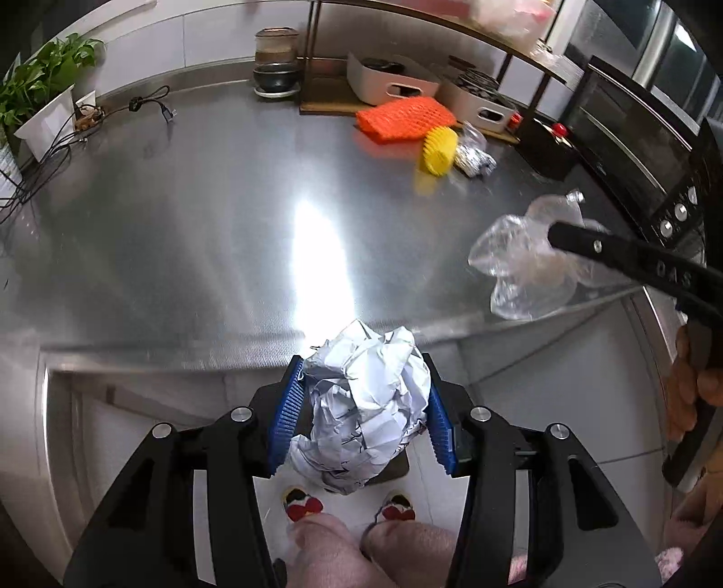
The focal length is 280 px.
<question>What's the as-the-crow-flies distance from the spot at x=230, y=333 to the spot at x=416, y=135? Report lengths in centimeters. A rough figure will do. Digits only.</question>
<answer>33</answer>
<question>The spot at x=405, y=461 to the spot at x=371, y=220, how far? Report lengths in centimeters. A rough figure will do. Digits only.</question>
<answer>54</answer>
<question>How far off is the spot at x=416, y=135 from whoever took this picture? Report lengths in centimeters. A rough figure will do. Digits only.</question>
<answer>33</answer>
<question>the spot at x=230, y=333 or the spot at x=289, y=179 nearer to camera</question>
<answer>spot at x=230, y=333</answer>
